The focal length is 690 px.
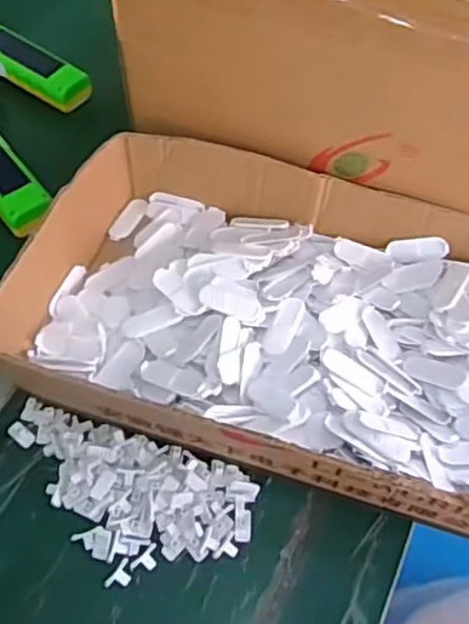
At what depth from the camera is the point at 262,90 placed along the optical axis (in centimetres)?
51.8

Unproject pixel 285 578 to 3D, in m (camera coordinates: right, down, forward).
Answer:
(0.034, 0.171, 0.459)

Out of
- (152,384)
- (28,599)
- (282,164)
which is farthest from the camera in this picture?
(282,164)

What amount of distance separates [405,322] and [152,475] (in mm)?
215

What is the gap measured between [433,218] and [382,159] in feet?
0.21

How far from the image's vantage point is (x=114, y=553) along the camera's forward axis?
0.46 meters

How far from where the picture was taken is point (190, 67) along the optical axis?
52.8 cm

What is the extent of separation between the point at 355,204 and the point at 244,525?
0.26 metres

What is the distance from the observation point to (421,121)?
0.48 metres

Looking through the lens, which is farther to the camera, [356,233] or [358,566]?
[356,233]

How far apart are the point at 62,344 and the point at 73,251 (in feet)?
0.26

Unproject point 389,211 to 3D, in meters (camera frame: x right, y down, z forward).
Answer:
(0.125, -0.081, 0.543)

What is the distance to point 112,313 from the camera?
1.741 feet

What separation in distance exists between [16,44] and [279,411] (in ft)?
1.67

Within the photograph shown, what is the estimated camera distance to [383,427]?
457 millimetres

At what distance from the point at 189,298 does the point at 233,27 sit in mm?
199

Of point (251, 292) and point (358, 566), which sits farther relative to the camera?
point (251, 292)

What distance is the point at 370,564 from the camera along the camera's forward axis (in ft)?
1.51

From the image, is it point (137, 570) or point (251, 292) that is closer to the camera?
point (137, 570)

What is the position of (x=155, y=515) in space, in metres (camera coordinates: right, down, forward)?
(-0.050, 0.131, 0.463)

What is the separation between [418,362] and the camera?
499 mm

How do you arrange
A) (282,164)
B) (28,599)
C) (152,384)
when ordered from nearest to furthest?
(28,599), (152,384), (282,164)

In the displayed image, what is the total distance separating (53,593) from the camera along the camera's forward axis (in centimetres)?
44.9
